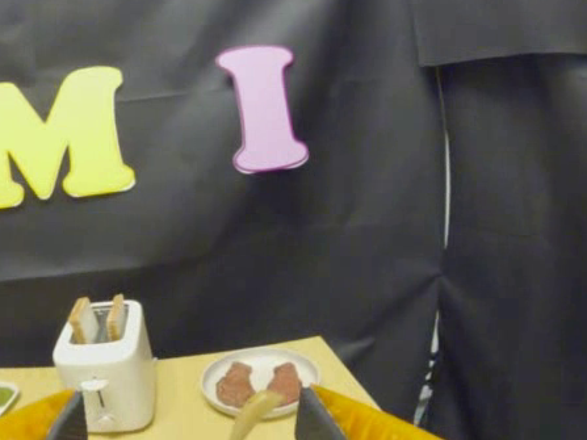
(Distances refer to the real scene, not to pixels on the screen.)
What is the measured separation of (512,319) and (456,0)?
842 mm

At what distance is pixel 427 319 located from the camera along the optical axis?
42.87 inches

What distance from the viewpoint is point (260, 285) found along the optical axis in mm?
931

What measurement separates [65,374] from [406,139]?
2.973 feet

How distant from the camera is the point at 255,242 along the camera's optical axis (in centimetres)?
91.6

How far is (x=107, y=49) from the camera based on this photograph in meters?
0.77

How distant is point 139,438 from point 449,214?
883 millimetres

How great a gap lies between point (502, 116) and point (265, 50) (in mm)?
552

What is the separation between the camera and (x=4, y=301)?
0.72 metres

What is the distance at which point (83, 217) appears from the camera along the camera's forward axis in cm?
78.5

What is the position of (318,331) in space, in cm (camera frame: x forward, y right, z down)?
(99.2, 6.9, 30.1)

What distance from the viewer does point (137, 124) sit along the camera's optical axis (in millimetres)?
813

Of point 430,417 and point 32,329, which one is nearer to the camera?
point 32,329

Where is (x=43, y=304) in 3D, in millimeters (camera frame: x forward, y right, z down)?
(753, -509, 201)

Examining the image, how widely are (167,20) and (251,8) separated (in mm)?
198

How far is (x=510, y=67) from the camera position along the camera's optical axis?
2.578 feet

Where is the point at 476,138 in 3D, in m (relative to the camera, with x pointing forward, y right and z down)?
(0.921, 0.443, -0.214)

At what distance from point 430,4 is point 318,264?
0.81 m

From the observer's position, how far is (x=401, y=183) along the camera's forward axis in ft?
3.31

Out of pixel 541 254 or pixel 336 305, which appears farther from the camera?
pixel 336 305

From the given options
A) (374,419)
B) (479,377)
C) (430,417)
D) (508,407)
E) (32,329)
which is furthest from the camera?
(430,417)

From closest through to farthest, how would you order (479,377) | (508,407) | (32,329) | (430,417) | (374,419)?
(374,419), (32,329), (508,407), (479,377), (430,417)

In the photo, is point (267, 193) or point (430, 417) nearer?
point (267, 193)
